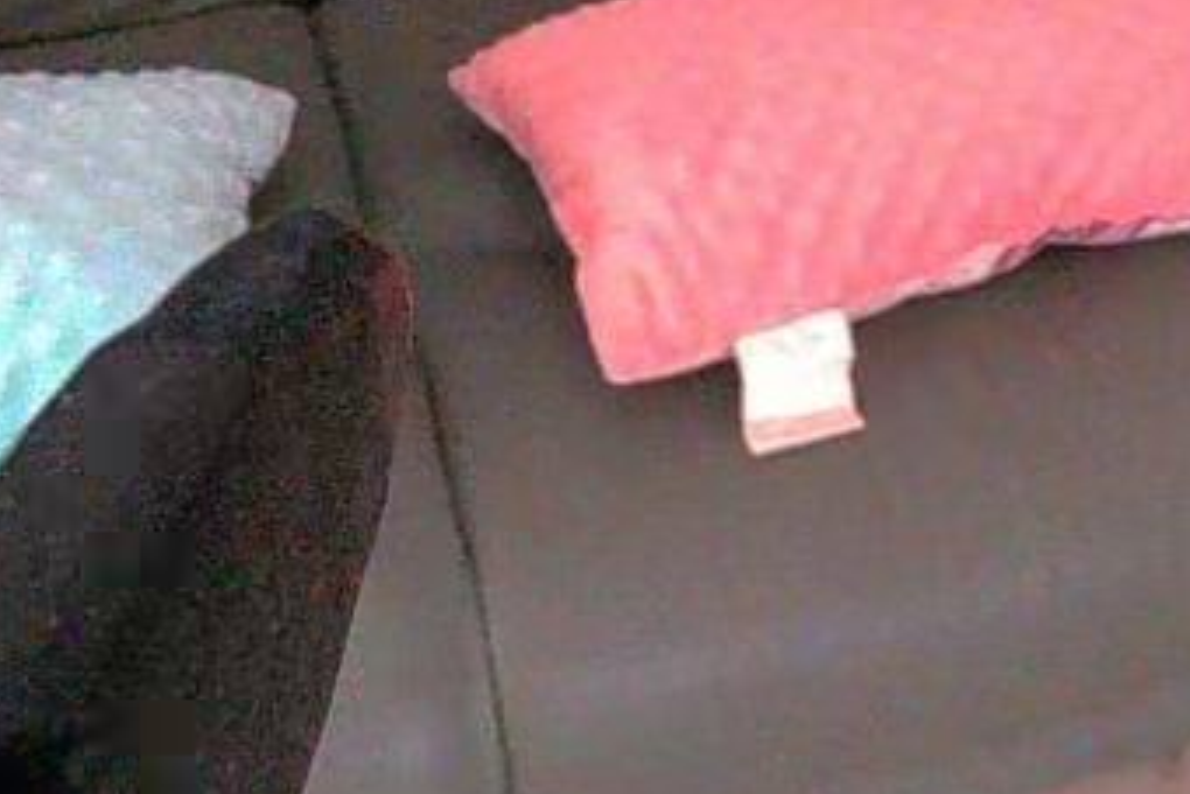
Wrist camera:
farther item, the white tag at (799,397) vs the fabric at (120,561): the white tag
